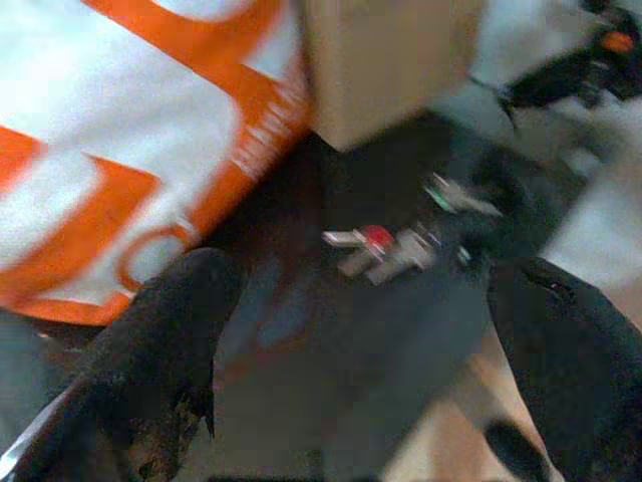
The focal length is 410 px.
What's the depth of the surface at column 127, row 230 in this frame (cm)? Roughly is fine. 25 centimeters
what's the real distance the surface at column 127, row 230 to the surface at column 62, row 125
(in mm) 76 millimeters
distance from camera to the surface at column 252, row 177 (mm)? 323 millimeters
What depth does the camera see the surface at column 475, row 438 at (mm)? 732 millimeters
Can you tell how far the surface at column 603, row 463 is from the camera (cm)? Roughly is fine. 6 centimeters
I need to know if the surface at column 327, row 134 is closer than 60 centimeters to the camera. yep
